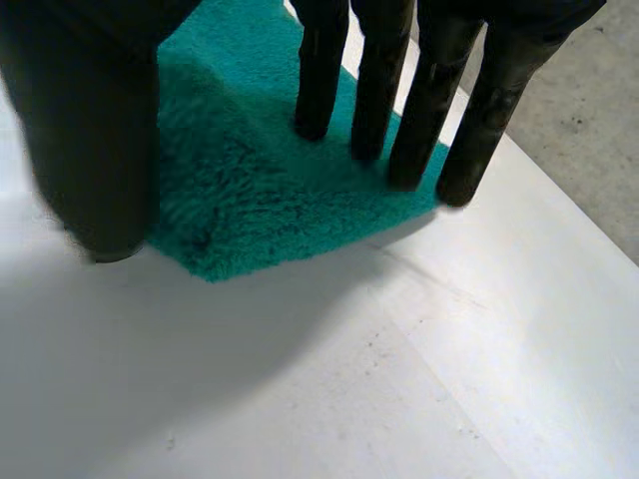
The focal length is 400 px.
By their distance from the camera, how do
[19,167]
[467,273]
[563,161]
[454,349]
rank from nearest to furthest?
[19,167] → [454,349] → [467,273] → [563,161]

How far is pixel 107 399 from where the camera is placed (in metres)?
0.094

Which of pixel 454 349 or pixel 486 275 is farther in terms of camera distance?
pixel 486 275

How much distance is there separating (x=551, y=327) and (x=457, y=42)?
20.6 centimetres

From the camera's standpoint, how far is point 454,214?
0.276 m

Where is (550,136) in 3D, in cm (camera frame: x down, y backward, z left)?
(-14.8, -57.8, -34.7)

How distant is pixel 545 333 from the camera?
0.789 ft

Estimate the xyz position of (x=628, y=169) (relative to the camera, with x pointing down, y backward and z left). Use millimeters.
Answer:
(-92, -532, -427)

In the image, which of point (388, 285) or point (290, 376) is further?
point (388, 285)

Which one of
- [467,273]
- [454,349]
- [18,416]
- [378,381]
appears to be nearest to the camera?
[18,416]

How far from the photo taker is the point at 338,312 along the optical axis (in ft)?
0.500

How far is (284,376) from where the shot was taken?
122mm

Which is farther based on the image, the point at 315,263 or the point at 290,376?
the point at 315,263

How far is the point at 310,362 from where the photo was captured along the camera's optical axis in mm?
130

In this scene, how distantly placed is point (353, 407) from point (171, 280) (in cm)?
7.2

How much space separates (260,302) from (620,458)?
8.22 inches

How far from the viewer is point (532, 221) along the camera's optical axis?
1.230 ft

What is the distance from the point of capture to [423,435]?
0.138m

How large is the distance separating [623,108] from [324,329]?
23.35 inches

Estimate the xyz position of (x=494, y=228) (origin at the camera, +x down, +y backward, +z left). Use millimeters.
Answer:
(-6, -304, -138)

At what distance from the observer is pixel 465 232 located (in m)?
0.267

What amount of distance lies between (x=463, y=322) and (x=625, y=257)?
492mm

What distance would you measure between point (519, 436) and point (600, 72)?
56.0 centimetres
